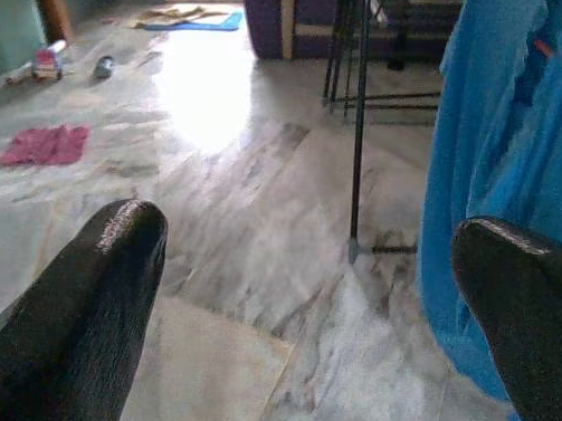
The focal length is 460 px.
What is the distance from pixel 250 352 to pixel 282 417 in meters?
0.137

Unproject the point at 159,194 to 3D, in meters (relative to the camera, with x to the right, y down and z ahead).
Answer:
(-0.331, -0.042, 1.248)

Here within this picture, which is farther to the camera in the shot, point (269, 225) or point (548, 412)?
point (269, 225)

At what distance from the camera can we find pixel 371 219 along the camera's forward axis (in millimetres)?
1168

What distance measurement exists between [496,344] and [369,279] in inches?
37.55

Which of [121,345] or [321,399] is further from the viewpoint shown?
[321,399]

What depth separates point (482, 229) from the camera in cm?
9.2

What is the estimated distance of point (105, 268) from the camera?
7.2 centimetres

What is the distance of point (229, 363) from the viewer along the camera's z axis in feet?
2.822

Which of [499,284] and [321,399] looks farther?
[321,399]

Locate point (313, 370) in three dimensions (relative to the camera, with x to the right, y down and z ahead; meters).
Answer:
(0.061, 0.297, 0.850)

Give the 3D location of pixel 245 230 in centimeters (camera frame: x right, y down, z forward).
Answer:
(-8.8, 5.1, 113.8)

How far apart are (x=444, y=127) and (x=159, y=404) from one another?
25.87 inches

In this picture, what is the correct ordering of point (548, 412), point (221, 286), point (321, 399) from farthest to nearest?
point (221, 286)
point (321, 399)
point (548, 412)

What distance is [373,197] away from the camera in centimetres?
123.7

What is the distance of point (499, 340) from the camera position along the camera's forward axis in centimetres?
8.4

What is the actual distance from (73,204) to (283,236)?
0.569 m

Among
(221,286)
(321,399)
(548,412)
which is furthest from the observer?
(221,286)

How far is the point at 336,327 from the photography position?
920 millimetres

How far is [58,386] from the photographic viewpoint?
2.33 inches

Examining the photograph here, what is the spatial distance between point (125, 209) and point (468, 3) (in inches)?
24.76

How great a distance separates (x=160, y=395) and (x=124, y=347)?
81.6cm

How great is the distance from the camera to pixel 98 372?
68mm
